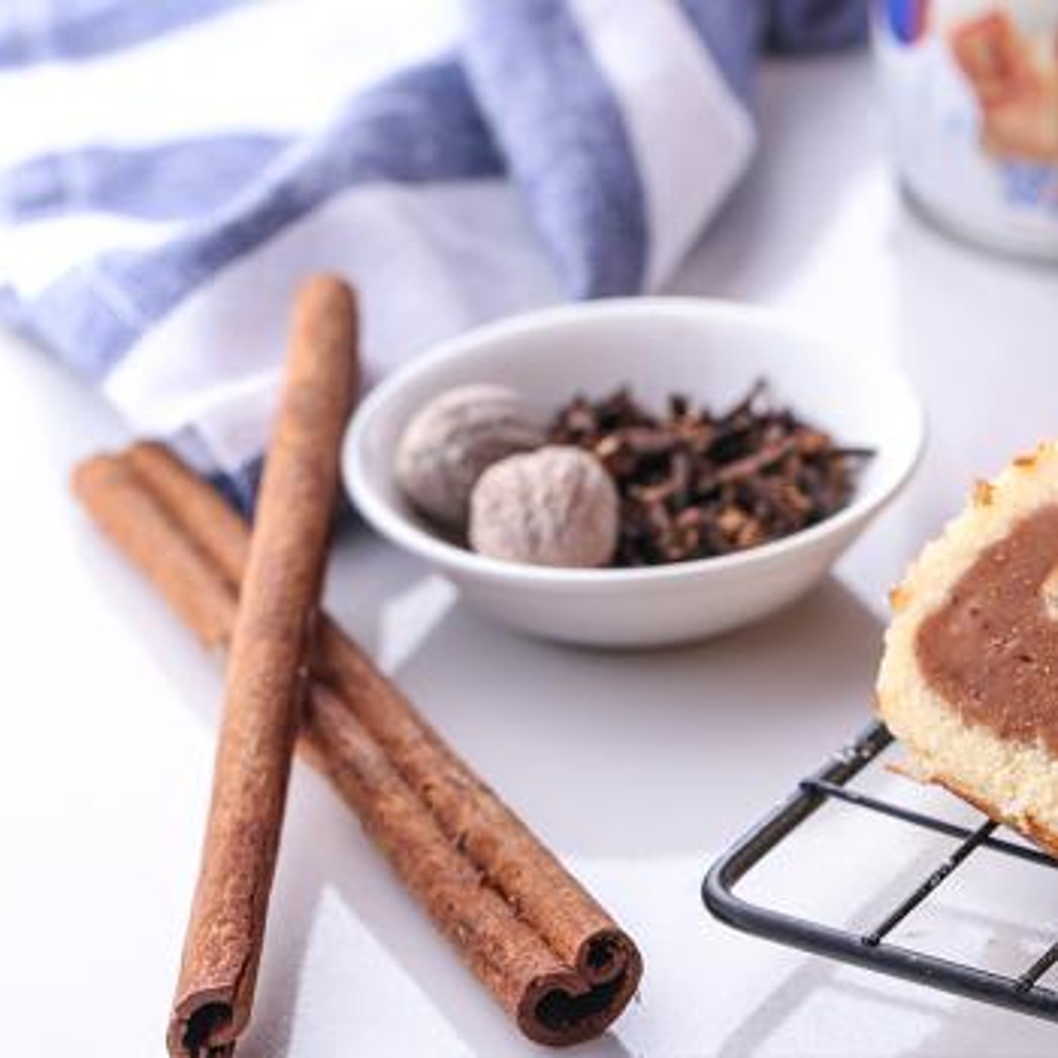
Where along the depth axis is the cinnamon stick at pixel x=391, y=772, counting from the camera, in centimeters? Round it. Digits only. 59
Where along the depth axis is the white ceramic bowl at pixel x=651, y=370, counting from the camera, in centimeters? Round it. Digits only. 68
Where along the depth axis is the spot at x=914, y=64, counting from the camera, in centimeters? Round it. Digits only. 72
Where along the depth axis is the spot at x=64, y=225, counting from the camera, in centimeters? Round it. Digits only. 74
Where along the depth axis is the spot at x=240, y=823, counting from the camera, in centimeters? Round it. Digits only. 57
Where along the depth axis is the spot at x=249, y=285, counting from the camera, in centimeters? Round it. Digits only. 71
